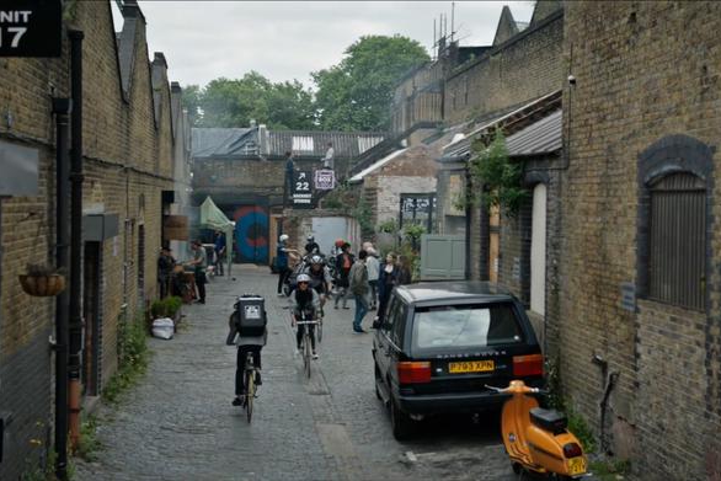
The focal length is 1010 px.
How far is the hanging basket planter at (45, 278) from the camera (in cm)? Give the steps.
Endpoints: (18, 279), (66, 279)
Actual size ~ 37.7 cm
Size in the image = 66 - 18 = 48 px
Depth = focal length * actual size / size in the image = 1010 * 37.7 / 48 = 793.3 cm
